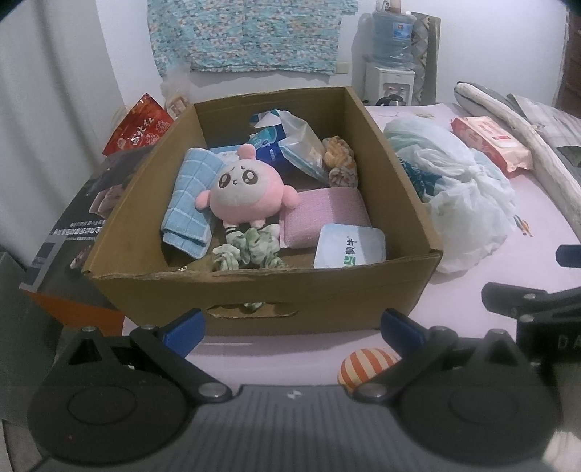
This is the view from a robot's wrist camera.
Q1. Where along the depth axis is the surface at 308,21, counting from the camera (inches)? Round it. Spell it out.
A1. forty-eight inches

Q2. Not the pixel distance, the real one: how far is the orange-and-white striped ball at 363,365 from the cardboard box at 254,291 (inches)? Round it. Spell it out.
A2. five inches

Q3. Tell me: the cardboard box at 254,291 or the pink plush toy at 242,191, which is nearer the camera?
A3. the cardboard box

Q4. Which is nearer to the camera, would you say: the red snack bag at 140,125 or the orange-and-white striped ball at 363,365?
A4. the orange-and-white striped ball

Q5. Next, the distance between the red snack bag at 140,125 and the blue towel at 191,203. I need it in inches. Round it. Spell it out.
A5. forty-six inches

